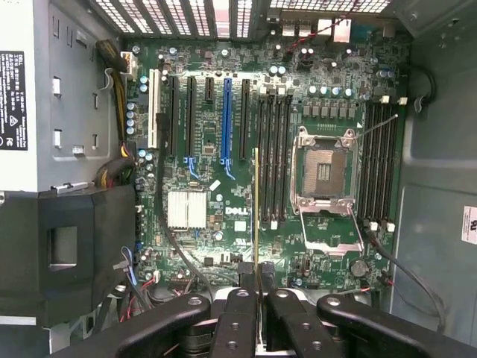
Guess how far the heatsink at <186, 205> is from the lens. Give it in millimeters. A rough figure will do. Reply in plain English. I'd estimate 341 mm.
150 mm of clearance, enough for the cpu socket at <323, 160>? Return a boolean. true
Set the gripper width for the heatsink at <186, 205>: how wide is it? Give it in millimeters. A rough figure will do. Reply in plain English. 44 mm wide.
